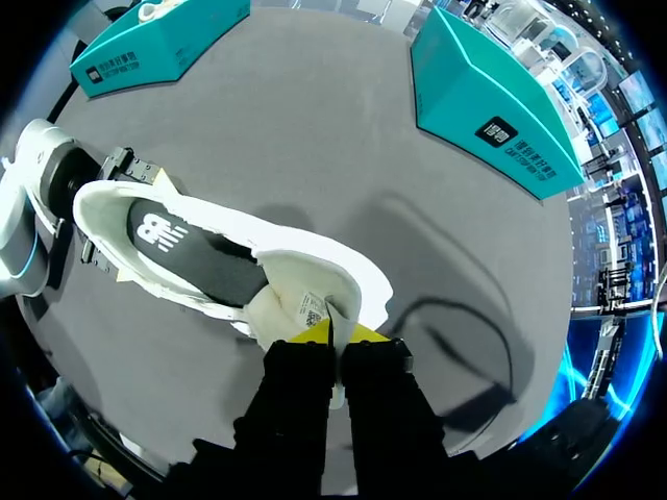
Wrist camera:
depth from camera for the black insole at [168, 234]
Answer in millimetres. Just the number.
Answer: 162
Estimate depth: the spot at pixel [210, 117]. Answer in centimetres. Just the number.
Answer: 22.9
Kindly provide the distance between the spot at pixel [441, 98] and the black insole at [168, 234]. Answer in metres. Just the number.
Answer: 0.349
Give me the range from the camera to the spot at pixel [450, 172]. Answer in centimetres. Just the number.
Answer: 28.6
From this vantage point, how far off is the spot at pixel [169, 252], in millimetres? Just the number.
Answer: 163
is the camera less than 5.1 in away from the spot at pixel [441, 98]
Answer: no
